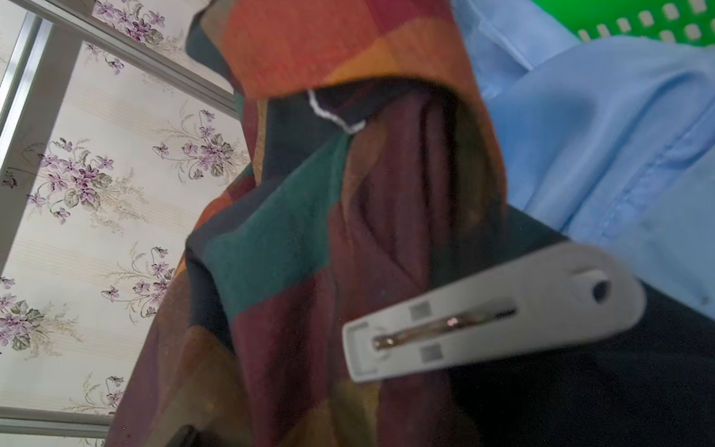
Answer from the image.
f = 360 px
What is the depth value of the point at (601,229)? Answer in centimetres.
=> Measured from the camera, the point at (601,229) is 13.9 cm away.
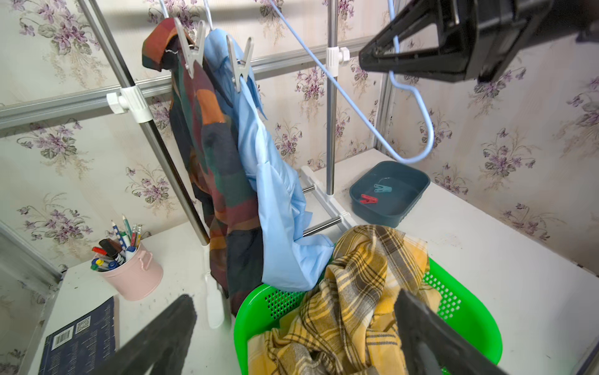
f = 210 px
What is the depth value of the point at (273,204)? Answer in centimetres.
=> Measured from the camera, the point at (273,204) is 25.7 cm away.
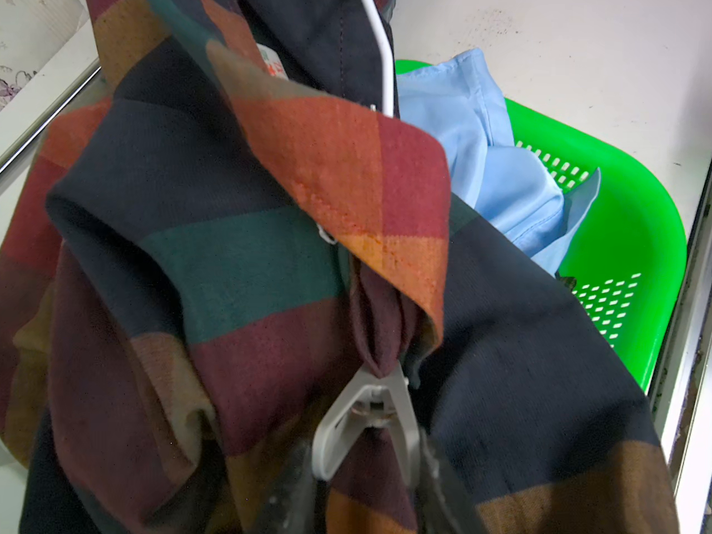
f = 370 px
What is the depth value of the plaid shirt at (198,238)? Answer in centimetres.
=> Measured from the camera, the plaid shirt at (198,238) is 11.7 cm away.
